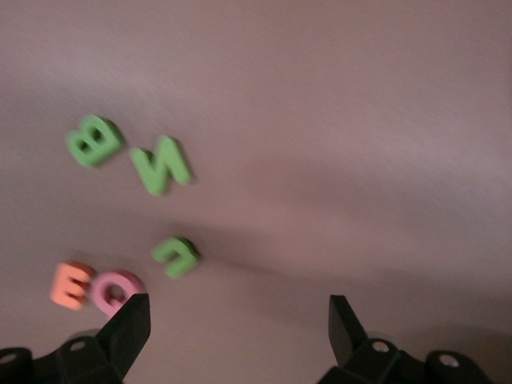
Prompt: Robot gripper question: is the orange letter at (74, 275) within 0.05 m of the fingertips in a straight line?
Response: no

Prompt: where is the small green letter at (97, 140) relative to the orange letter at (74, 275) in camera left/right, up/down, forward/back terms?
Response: 0.024 m to the right / 0.093 m up / 0.014 m back

